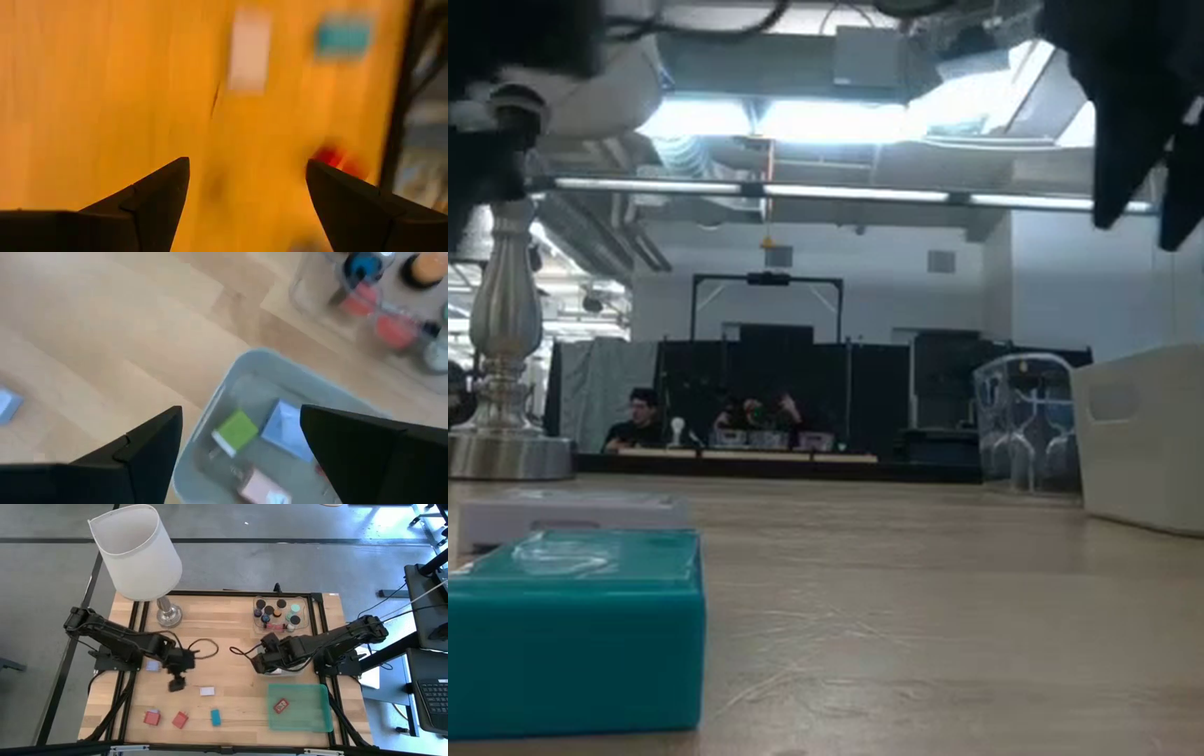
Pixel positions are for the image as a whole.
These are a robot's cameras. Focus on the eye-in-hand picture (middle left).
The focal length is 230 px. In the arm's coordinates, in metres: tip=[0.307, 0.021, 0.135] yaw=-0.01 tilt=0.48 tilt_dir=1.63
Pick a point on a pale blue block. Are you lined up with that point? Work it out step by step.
Pale blue block: pixel (283, 428)
Going straight down, the gripper lands at: (238, 410)
Gap right in the image ~ 0.046 m
Gap up in the image ~ -0.019 m
Image right, in the arm's axes = (cos(yaw), sin(yaw)) = (cos(-0.01), sin(-0.01)) = (1.000, -0.010)
Image up, in the arm's axes = (-sin(yaw), cos(yaw)) = (0.010, 1.000)
Move = gap right * image right + gap up * image up = 0.046 * (1.000, -0.010) + (-0.019) * (0.010, 1.000) = (0.046, -0.019) m
Goal = tip + move = (0.307, 0.021) + (0.046, -0.019) = (0.353, 0.002) m
Length of the move = sqrt(0.046**2 + (-0.019)**2) = 0.050 m
Lined up (within 0.02 m)? 0.050 >= 0.02, so no
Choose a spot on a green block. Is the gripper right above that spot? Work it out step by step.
Green block: pixel (235, 430)
Going straight down, the gripper lands at: (238, 410)
Gap right in the image ~ -0.003 m
Gap up in the image ~ -0.019 m
Image right, in the arm's axes = (cos(yaw), sin(yaw)) = (cos(-0.01), sin(-0.01)) = (1.000, -0.010)
Image up, in the arm's axes = (-sin(yaw), cos(yaw)) = (0.010, 1.000)
Move = gap right * image right + gap up * image up = -0.003 * (1.000, -0.010) + (-0.019) * (0.010, 1.000) = (-0.003, -0.019) m
Goal = tip + move = (0.307, 0.021) + (-0.003, -0.019) = (0.304, 0.002) m
Length of the move = sqrt((-0.003)**2 + (-0.019)**2) = 0.019 m
Lined up (within 0.02 m)? 0.019 < 0.02, so yes
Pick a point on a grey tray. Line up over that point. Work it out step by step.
Grey tray: pixel (224, 402)
Going straight down, the gripper lands at: (238, 410)
Gap right in the image ~ -0.015 m
Gap up in the image ~ 0.009 m
Image right, in the arm's axes = (cos(yaw), sin(yaw)) = (cos(-0.01), sin(-0.01)) = (1.000, -0.010)
Image up, in the arm's axes = (-sin(yaw), cos(yaw)) = (0.010, 1.000)
Move = gap right * image right + gap up * image up = -0.015 * (1.000, -0.010) + 0.009 * (0.010, 1.000) = (-0.015, 0.009) m
Goal = tip + move = (0.307, 0.021) + (-0.015, 0.009) = (0.292, 0.030) m
Length of the move = sqrt((-0.015)**2 + 0.009**2) = 0.017 m
Lined up to begin with (within 0.02 m)? 0.017 < 0.02, so yes
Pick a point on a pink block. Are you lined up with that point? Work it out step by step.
Pink block: pixel (264, 488)
Going straight down, the gripper lands at: (238, 410)
Gap right in the image ~ 0.023 m
Gap up in the image ~ -0.070 m
Image right, in the arm's axes = (cos(yaw), sin(yaw)) = (cos(-0.01), sin(-0.01)) = (1.000, -0.010)
Image up, in the arm's axes = (-sin(yaw), cos(yaw)) = (0.010, 1.000)
Move = gap right * image right + gap up * image up = 0.023 * (1.000, -0.010) + (-0.070) * (0.010, 1.000) = (0.022, -0.070) m
Goal = tip + move = (0.307, 0.021) + (0.022, -0.070) = (0.329, -0.049) m
Length of the move = sqrt(0.022**2 + (-0.070)**2) = 0.073 m
Lined up (within 0.02 m)? 0.073 >= 0.02, so no
